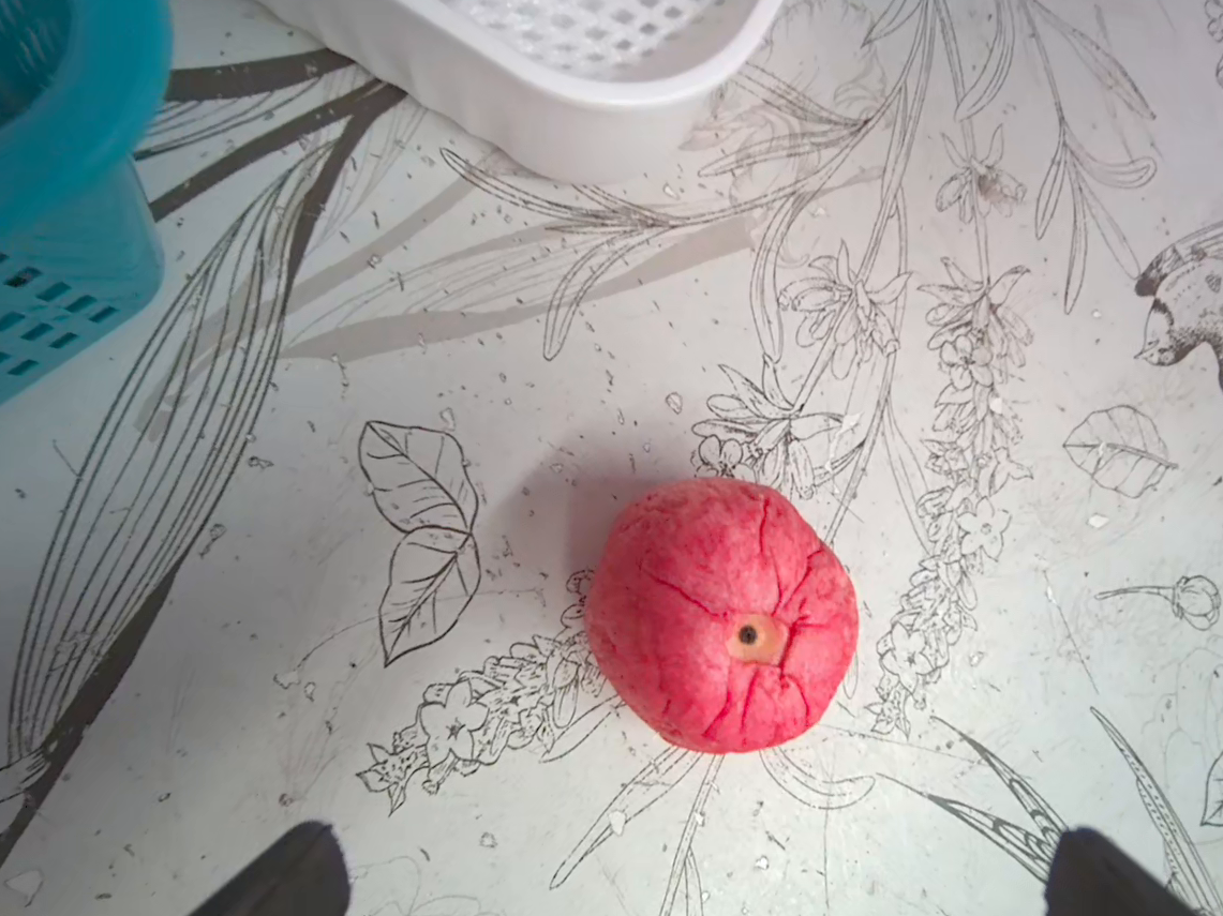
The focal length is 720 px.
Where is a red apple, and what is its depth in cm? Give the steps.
Location: (724, 595)
Edges: (628, 506), (811, 725)
Size in pixels = √((811 − 628)² + (725 − 506)²) = 285 px
Real size ≈ 6.7 cm
Distance from the camera = focal length × real size ÷ size in pixels = 720 × 6.7 ÷ 285 = 16.9 cm
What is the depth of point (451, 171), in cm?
23.0
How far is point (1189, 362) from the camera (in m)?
0.29
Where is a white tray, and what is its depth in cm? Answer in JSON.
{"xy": [587, 131], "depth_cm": 18.8}
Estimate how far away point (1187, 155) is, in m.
0.30
